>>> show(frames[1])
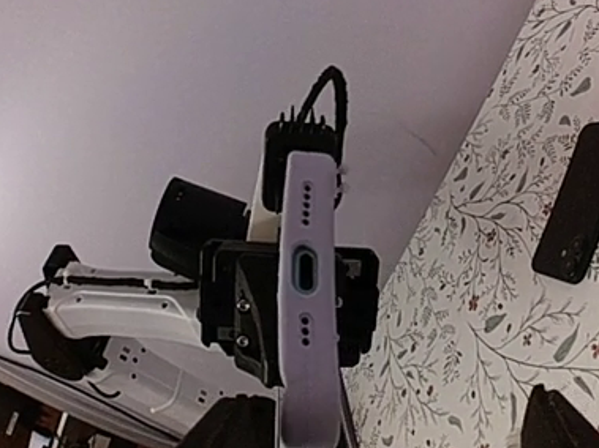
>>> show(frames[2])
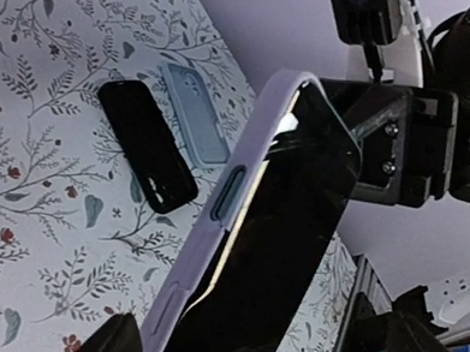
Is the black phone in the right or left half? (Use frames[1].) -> right
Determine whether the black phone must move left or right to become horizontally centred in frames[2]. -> right
